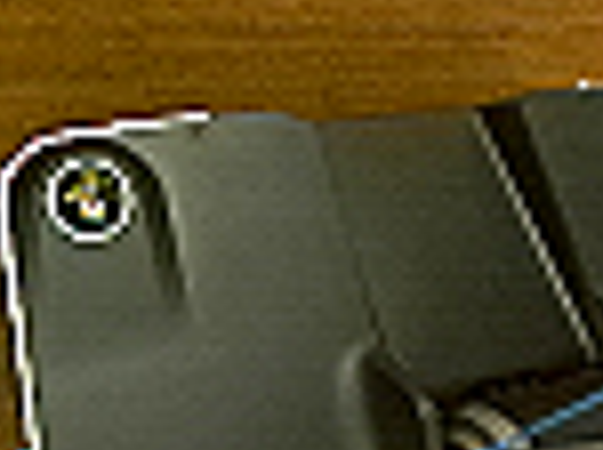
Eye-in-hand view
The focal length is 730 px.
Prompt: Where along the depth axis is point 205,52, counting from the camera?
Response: The camera is separated from point 205,52 by 834 millimeters.

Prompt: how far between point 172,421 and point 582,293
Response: The distance from point 172,421 to point 582,293 is 331 millimeters.

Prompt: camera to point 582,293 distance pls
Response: From the viewpoint of this photo, point 582,293 is 566 millimeters away.

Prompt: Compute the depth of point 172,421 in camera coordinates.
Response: The distance between the lens and point 172,421 is 437 millimeters.

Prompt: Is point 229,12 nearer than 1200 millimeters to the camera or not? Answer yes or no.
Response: yes

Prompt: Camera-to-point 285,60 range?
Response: The camera's distance to point 285,60 comes out to 854 millimeters.

